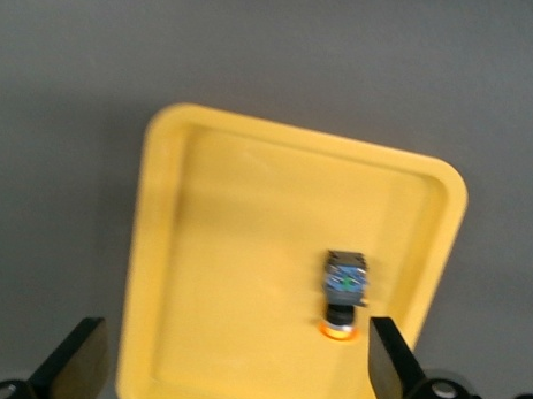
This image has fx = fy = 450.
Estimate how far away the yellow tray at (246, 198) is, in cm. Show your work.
Actual size: about 26.5 cm
Opposite edges: (133, 255), (424, 319)
Size in pixels = sqrt((424 - 133)^2 + (319 - 255)^2) = 298 px
Distance = focal length * actual size / size in pixels = 450 * 26.5 / 298 = 40.0 cm
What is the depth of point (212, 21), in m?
0.361
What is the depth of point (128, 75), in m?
0.381
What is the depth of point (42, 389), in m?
0.113
